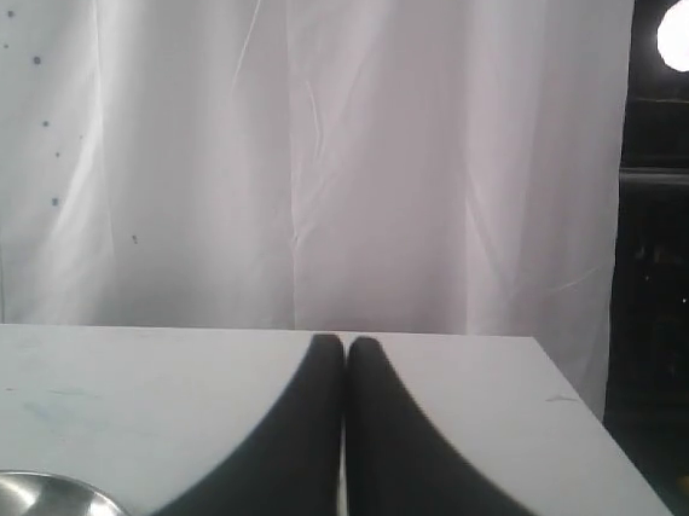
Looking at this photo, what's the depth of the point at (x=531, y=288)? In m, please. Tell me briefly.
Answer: Depth: 0.767 m.
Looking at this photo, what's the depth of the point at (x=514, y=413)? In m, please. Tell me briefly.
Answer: Depth: 0.560 m.
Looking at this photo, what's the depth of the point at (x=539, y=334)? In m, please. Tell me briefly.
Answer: Depth: 0.783 m.
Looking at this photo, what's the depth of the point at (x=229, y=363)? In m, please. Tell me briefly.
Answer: Depth: 0.666 m.
